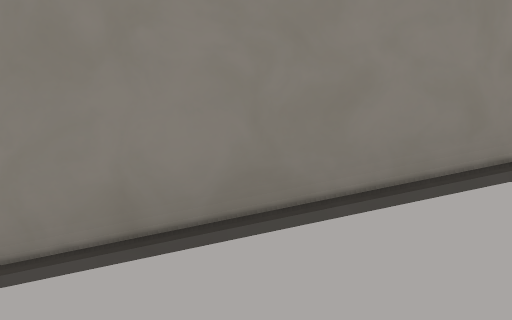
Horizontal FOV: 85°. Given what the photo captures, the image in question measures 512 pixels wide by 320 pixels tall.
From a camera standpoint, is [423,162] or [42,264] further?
[423,162]

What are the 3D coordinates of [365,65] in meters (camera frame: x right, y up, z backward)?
(0.492, 0.424, -1.262)

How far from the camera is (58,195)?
1.196 m

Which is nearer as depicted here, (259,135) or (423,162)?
(259,135)

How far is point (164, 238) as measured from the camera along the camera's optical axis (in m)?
1.188

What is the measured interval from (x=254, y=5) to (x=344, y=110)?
0.597 meters

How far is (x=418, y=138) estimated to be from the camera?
52.50 inches

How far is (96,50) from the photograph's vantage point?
1139 millimetres

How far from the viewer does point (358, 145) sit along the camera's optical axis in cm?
130.7

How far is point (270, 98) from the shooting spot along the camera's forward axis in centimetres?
123.7

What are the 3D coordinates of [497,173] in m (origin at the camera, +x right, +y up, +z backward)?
(1.092, -0.061, -1.270)

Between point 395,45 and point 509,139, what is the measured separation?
756 millimetres

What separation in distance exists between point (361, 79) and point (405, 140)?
36.1cm

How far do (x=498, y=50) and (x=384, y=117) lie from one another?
0.628 m

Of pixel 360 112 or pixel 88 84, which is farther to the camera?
pixel 360 112

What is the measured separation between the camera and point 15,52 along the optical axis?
1110 millimetres

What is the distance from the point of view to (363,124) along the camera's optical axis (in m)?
1.296

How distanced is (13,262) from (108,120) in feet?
2.441

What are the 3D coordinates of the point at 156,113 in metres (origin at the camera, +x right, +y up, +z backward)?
(-0.423, 0.198, -1.195)

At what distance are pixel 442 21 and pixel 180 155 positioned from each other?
1.323 m

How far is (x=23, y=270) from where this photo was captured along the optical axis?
3.641 ft
